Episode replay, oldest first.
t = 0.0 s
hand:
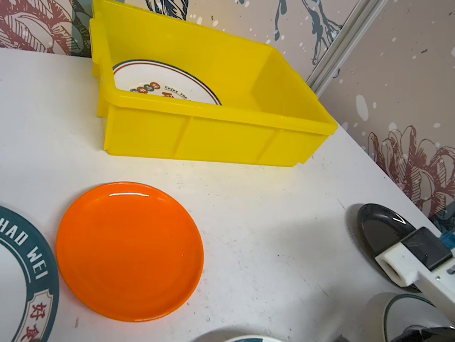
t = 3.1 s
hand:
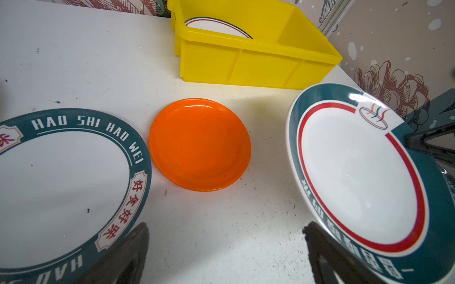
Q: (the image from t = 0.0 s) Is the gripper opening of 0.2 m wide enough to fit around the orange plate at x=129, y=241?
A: Yes
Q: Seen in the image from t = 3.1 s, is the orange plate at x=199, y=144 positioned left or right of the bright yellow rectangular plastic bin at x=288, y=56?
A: Left
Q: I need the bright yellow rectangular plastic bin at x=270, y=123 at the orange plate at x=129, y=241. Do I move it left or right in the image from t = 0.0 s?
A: Left
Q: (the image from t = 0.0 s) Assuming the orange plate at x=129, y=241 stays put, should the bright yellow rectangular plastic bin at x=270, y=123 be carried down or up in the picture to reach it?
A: Down
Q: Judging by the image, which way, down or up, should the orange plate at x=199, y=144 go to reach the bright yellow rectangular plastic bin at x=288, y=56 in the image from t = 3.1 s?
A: Up
